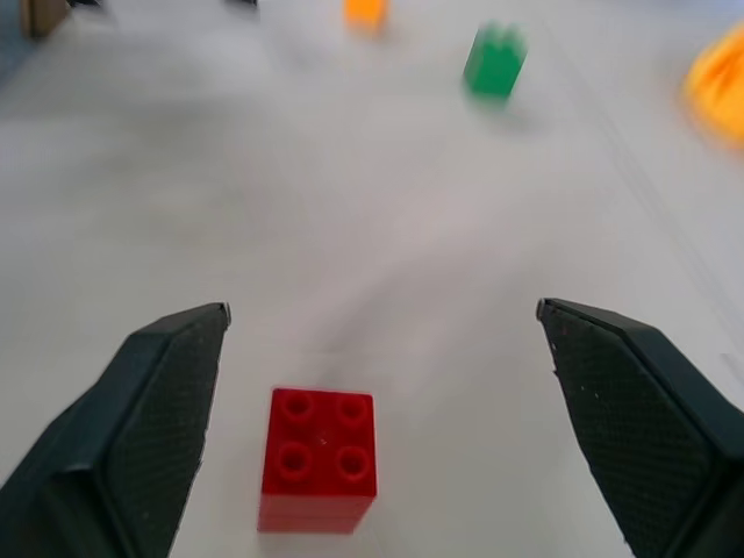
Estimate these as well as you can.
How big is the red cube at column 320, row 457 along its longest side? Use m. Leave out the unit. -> 0.046
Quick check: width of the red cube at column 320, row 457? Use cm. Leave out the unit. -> 3.1
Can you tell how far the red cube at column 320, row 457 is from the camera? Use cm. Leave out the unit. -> 13.0
